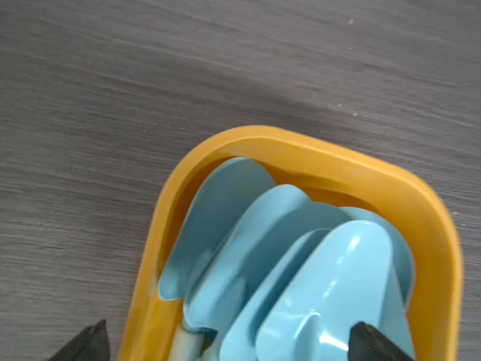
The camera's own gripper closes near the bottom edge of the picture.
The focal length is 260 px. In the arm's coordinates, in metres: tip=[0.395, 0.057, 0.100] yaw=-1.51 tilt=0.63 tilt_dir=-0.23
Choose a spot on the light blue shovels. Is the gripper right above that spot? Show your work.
Light blue shovels: pixel (288, 285)
Where the gripper would land: (208, 312)
Gap right in the picture ≈ 0.036 m
Gap up in the picture ≈ 0.013 m
Picture right, in the arm's axes = (cos(yaw), sin(yaw)) = (cos(-1.51), sin(-1.51)) = (0.061, -0.998)
Picture up, in the arm's axes = (-sin(yaw), cos(yaw)) = (0.998, 0.061)
Move = gap right × picture right + gap up × picture up = 0.036 × (0.061, -0.998) + 0.013 × (0.998, 0.061) = (0.015, -0.035) m
Target = tip + move = (0.395, 0.057) + (0.015, -0.035) = (0.410, 0.022) m
Length of the move = √(0.015² + (-0.035)²) = 0.038 m
Lined up (within 0.02 m)? 0.038 ≥ 0.02, so no
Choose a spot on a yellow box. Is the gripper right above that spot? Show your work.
Yellow box: pixel (426, 228)
Where the gripper would land: (208, 312)
Gap right in the picture ≈ 0.117 m
Gap up in the picture ≈ 0.038 m
Picture right, in the arm's axes = (cos(yaw), sin(yaw)) = (cos(-1.51), sin(-1.51)) = (0.061, -0.998)
Picture up, in the arm's axes = (-sin(yaw), cos(yaw)) = (0.998, 0.061)
Move = gap right × picture right + gap up × picture up = 0.117 × (0.061, -0.998) + 0.038 × (0.998, 0.061) = (0.045, -0.114) m
Target = tip + move = (0.395, 0.057) + (0.045, -0.114) = (0.440, -0.057) m
Length of the move = √(0.045² + (-0.114)²) = 0.123 m
Lined up (within 0.02 m)? 0.123 ≥ 0.02, so no
